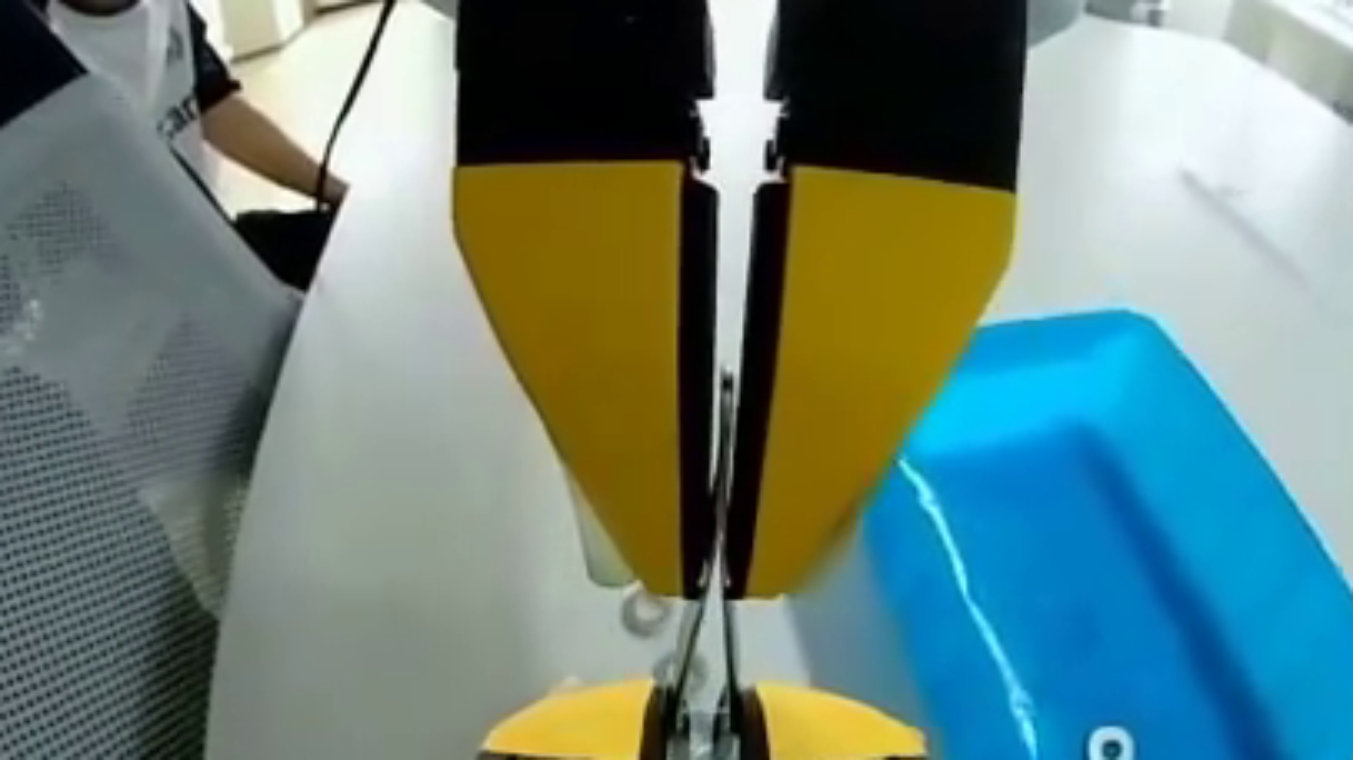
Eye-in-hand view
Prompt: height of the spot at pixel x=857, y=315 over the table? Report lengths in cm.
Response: Roughly 14.4 cm

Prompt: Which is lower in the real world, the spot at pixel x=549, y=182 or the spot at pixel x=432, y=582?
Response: The spot at pixel x=432, y=582

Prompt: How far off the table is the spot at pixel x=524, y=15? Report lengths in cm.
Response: Roughly 16.7 cm

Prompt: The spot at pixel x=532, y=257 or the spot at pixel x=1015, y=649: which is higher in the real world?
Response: The spot at pixel x=532, y=257

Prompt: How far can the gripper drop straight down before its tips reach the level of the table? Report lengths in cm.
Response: Roughly 5.2 cm

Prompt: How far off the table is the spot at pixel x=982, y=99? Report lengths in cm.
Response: Roughly 16.2 cm

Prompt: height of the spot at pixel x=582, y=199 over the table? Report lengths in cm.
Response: Roughly 15.3 cm

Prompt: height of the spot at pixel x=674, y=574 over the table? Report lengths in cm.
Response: Roughly 11.6 cm

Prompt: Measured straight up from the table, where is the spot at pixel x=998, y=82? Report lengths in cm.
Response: Roughly 16.3 cm

